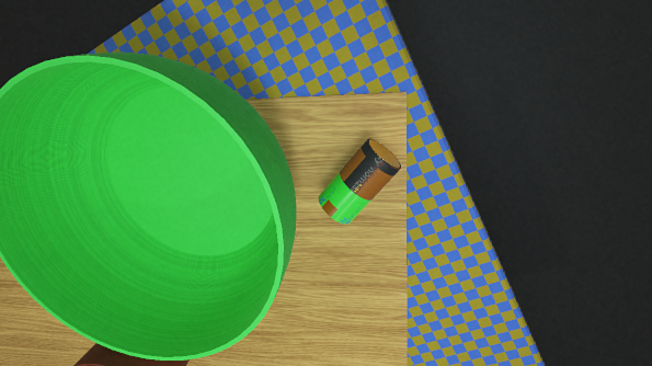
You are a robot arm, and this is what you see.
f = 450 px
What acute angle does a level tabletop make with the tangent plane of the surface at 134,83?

55°

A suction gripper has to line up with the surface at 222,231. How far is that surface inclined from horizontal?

0°

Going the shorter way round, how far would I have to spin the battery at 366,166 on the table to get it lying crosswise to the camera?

53°

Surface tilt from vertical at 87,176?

31°

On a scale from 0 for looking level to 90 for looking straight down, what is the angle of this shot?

66°

